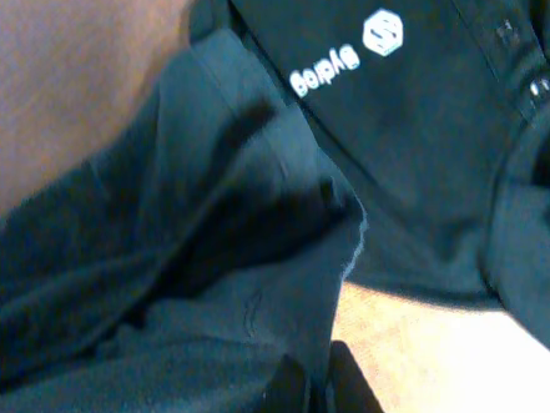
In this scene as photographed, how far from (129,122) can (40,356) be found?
17.6cm

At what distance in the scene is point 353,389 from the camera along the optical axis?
0.216 feet

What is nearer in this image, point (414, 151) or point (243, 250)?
point (414, 151)

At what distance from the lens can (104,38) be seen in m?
0.306

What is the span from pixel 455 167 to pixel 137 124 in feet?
0.711

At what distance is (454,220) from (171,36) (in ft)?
0.743

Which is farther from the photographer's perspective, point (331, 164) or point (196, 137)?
point (196, 137)

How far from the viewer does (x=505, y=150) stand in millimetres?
226

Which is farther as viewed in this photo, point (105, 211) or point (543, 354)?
point (105, 211)

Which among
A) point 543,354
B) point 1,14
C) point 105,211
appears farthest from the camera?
point 1,14

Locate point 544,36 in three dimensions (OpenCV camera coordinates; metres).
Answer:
(0.154, -0.097, 0.216)

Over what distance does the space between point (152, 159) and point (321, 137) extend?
11.9cm

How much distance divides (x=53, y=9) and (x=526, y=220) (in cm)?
35.9

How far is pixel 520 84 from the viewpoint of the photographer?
0.221 metres

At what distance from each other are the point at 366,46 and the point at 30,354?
12.16 inches

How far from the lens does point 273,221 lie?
25.4 centimetres

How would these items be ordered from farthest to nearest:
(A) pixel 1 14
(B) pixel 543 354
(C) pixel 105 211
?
(A) pixel 1 14, (C) pixel 105 211, (B) pixel 543 354

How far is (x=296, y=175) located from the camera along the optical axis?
246 mm

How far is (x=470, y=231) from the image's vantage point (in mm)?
232

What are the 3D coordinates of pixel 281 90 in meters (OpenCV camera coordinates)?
(0.005, -0.072, 0.255)

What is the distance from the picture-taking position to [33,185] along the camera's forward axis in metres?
0.334

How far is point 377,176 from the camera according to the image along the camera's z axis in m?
0.246

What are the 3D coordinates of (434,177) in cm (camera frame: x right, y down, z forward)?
(9.7, -1.7, 23.7)
